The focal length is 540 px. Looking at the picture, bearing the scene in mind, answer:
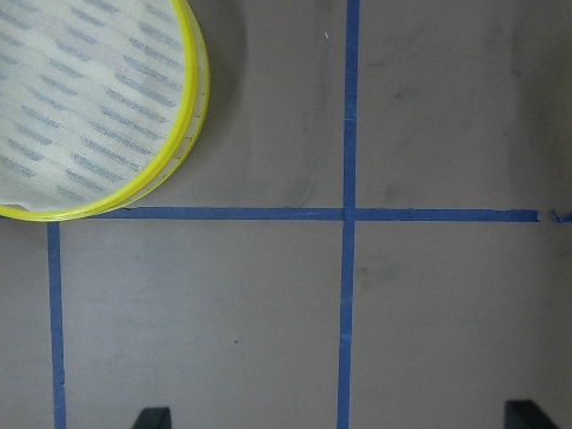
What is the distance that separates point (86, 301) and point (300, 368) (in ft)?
0.62

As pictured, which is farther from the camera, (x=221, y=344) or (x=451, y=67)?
(x=221, y=344)

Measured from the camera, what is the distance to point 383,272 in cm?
45.0

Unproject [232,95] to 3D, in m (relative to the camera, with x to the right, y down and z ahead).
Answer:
(-0.043, -0.095, 0.437)

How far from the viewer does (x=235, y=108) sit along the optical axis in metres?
0.44

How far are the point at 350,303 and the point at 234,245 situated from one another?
0.355ft

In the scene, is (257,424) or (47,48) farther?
(257,424)

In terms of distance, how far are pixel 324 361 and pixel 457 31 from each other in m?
0.29

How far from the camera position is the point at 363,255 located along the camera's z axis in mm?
449

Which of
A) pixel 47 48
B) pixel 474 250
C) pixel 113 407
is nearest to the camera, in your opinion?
pixel 47 48

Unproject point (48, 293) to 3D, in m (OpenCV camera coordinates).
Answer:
(-0.200, 0.066, 0.463)

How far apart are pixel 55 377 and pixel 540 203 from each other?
0.43 meters

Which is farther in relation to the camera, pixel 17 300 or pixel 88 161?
pixel 17 300

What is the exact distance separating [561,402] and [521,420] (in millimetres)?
386

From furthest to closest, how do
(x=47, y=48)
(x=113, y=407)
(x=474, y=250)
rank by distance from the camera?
(x=113, y=407), (x=474, y=250), (x=47, y=48)

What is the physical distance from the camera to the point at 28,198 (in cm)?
40.6

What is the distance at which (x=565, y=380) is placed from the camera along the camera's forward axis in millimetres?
456

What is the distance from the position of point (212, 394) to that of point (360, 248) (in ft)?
0.59

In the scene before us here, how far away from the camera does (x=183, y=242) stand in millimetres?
453

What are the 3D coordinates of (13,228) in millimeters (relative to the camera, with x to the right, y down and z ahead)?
(-226, 12, 456)

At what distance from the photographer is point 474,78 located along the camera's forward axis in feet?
1.41

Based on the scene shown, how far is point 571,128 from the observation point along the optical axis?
16.99 inches

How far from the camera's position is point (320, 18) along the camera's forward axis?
1.401 ft
